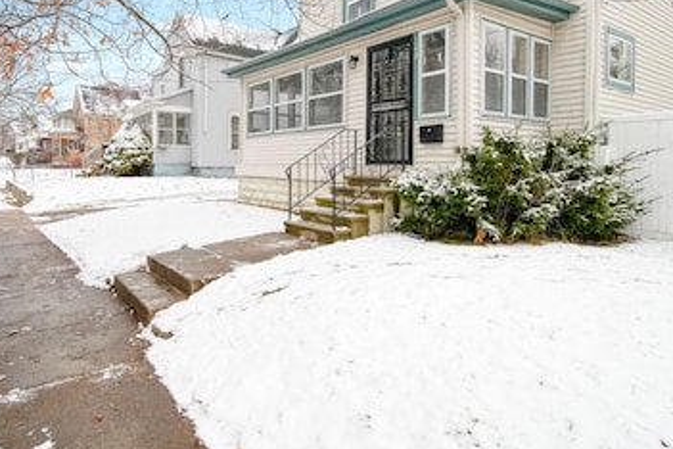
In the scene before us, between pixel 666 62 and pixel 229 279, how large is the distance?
10.1 metres

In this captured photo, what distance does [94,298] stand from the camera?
5064 millimetres

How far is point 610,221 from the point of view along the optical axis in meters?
6.32

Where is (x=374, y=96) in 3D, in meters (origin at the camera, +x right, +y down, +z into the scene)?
(0.65, -2.40, 8.30)

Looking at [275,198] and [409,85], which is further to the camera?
[275,198]

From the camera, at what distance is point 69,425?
9.22 ft

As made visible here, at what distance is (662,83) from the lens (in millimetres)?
9849

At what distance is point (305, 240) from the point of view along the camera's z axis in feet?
21.7

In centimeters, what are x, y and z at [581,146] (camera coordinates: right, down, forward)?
(334, -115, 678)

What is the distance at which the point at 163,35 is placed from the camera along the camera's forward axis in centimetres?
540

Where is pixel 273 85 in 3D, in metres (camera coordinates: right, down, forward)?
(-1.55, -3.35, 10.37)

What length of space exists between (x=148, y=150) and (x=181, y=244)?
15.1 metres

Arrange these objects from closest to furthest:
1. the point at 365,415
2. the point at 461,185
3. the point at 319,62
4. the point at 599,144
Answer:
the point at 365,415 → the point at 461,185 → the point at 599,144 → the point at 319,62

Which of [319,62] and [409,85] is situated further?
[319,62]

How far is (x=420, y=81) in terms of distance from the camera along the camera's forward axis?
7.55 m

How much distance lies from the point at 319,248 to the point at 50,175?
23677 millimetres

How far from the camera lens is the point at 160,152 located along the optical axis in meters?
19.8

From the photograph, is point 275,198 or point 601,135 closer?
point 601,135

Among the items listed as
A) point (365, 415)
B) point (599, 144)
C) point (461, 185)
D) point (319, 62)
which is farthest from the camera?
point (319, 62)

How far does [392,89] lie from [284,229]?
3162mm

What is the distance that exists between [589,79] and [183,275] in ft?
23.2

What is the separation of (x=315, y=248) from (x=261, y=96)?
244 inches

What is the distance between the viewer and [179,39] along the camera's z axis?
18.6 feet
